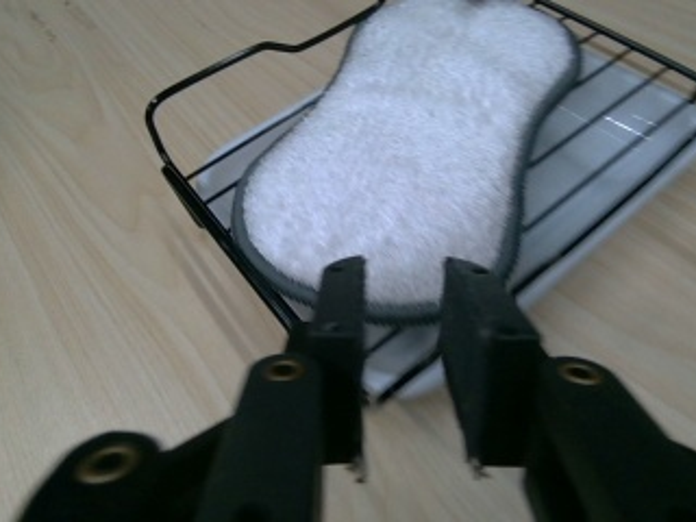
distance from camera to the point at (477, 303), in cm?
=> Approximately 8.0 centimeters
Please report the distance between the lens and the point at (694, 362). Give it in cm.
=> Approximately 16.4 centimeters
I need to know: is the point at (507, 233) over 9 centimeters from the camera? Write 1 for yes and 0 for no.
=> 1
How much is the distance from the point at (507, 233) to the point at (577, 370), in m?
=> Approximately 0.089 meters
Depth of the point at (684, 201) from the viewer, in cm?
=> Approximately 19.8 centimeters
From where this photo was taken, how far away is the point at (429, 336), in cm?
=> Approximately 16.8 centimeters
